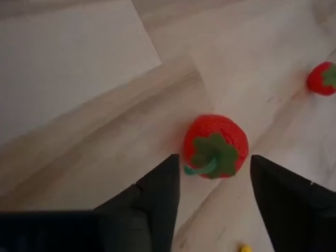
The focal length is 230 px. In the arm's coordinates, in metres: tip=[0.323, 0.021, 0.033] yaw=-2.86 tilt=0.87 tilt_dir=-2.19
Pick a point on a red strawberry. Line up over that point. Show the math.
Red strawberry: at (214, 146)
Spot straight below the gripper: (191, 167)
Offset right in the image: about 0.008 m
Offset up in the image: about 0.011 m
Image right, in the arm's axes = (cos(yaw), sin(yaw)) = (cos(-2.86), sin(-2.86)) = (-0.961, -0.278)
Image up, in the arm's axes = (-sin(yaw), cos(yaw)) = (0.278, -0.961)
Move = offset right * image right + offset up * image up = 0.008 * (-0.961, -0.278) + 0.011 * (0.278, -0.961) = (-0.005, -0.013) m
New position = tip + move = (0.323, 0.021) + (-0.005, -0.013) = (0.318, 0.008) m
Distance to move = sqrt((-0.005)^2 + (-0.013)^2) = 0.014 m
Already lined up (within 0.02 m)? 0.014 < 0.02, so yes
